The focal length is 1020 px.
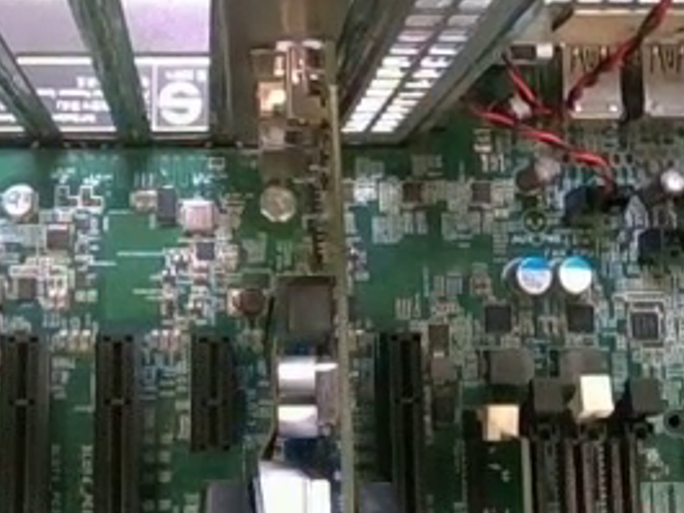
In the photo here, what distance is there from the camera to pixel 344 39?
6.52 inches

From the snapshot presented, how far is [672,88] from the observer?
231 mm

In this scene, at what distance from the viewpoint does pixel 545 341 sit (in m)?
0.236

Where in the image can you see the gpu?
(326, 351)

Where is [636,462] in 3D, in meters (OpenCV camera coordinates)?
(0.064, 0.045, 0.234)

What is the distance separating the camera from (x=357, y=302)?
0.232 meters

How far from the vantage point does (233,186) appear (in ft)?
0.759

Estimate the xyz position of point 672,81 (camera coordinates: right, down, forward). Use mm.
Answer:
(72, -39, 231)

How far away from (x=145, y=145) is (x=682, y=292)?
0.127 m

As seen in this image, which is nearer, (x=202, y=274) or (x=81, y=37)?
(x=81, y=37)

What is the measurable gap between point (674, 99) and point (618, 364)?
6.0 centimetres

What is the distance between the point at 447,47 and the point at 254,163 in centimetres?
7.7

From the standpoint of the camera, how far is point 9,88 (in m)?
0.184

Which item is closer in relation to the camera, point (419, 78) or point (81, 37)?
point (81, 37)

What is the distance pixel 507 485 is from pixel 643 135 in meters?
0.085

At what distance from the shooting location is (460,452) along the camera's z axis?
230 millimetres

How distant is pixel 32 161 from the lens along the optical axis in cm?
22.6

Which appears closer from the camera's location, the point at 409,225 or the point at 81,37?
the point at 81,37
